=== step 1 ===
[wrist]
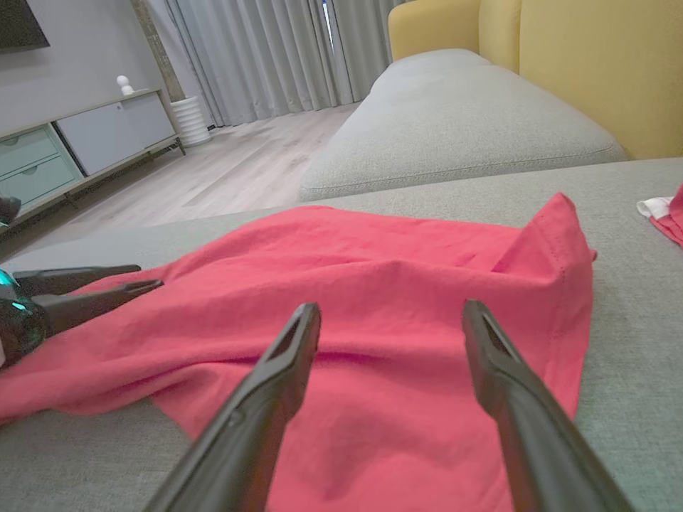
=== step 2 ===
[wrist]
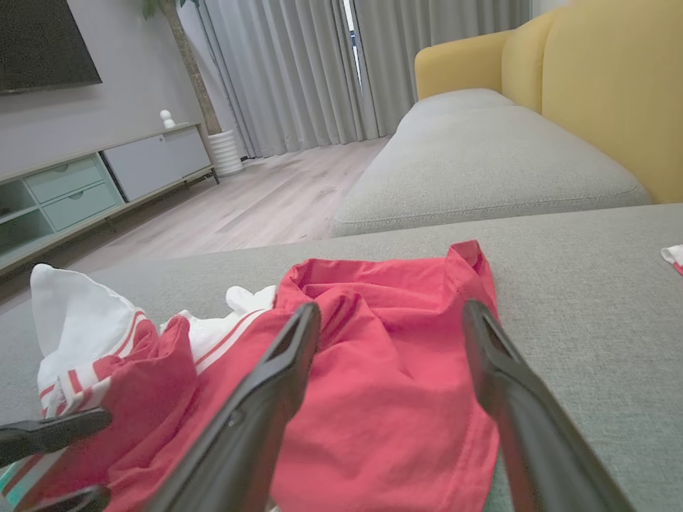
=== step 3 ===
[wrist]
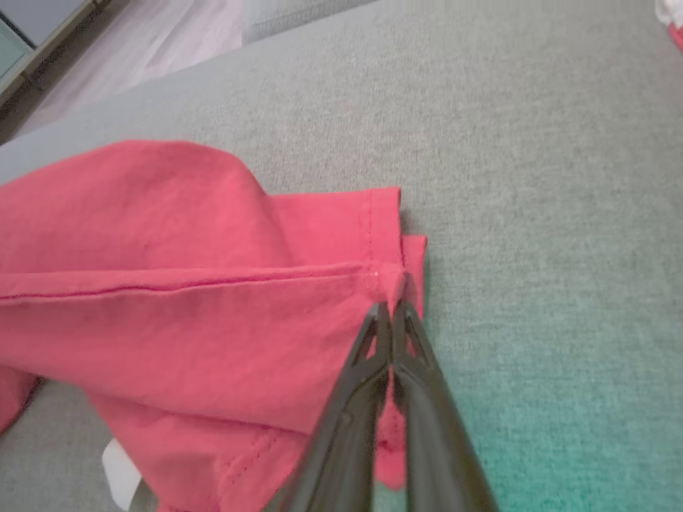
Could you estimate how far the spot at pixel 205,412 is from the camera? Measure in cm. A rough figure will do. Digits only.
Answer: 12
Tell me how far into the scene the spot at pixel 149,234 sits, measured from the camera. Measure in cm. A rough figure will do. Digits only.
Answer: 15
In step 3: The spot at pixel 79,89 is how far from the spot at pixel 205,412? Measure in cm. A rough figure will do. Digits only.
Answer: 223
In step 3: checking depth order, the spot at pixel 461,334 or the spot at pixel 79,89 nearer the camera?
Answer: spot at pixel 461,334
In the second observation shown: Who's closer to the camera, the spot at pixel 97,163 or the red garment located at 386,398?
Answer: red garment located at 386,398
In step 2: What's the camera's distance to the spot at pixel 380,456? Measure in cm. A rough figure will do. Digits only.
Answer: 15
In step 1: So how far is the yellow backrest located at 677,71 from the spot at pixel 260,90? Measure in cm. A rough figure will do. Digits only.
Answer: 374
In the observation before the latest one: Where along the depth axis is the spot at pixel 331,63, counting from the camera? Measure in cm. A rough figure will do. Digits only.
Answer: 345
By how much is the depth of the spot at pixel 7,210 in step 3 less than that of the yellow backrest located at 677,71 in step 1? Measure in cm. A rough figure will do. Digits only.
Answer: 24
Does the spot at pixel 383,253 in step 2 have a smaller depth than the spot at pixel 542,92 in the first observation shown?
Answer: yes
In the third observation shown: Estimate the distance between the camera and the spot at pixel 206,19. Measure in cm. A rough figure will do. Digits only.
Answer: 169
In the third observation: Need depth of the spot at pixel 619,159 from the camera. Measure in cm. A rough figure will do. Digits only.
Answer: 13
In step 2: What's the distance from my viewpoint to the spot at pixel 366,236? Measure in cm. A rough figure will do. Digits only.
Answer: 43
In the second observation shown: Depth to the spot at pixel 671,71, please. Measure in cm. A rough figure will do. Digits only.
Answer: 47
